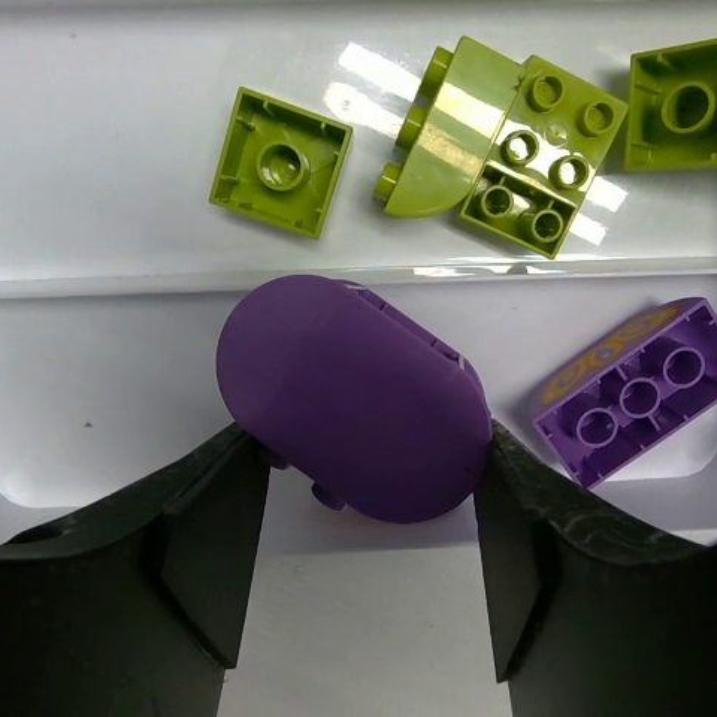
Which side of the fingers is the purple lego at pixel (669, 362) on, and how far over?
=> Close to 92 millimetres right.
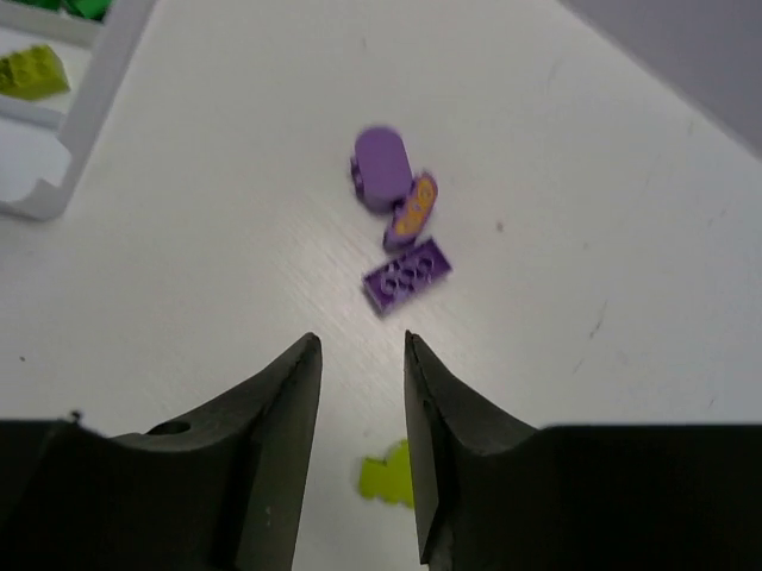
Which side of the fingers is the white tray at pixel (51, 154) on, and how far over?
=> Close to 271 millimetres left.
